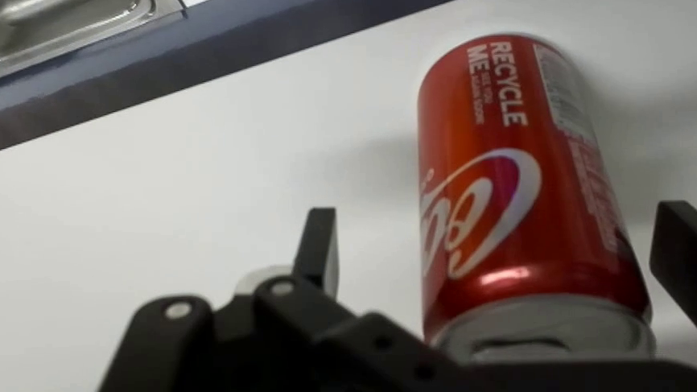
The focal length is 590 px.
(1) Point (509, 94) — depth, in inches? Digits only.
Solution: 6.4
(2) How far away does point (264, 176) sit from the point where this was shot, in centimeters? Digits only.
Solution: 24.6
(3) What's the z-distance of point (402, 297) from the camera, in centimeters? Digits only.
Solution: 30.3
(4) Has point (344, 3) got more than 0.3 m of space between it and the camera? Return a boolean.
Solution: False
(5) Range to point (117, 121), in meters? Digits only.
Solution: 0.232
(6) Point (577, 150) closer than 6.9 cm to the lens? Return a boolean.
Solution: False
